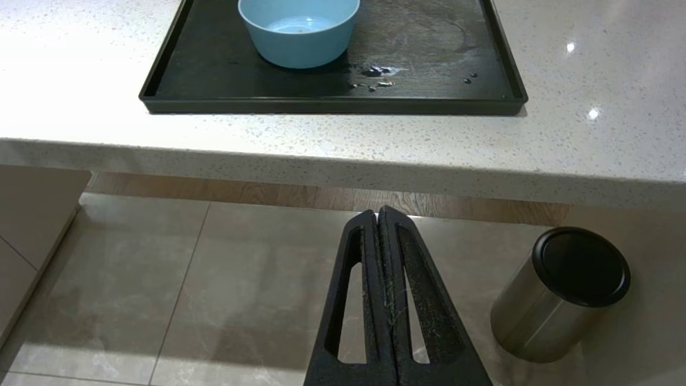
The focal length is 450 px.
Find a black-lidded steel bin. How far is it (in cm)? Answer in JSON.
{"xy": [558, 295], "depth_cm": 92.6}
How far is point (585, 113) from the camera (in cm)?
43.4
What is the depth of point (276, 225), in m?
1.421
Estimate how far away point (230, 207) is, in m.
1.462
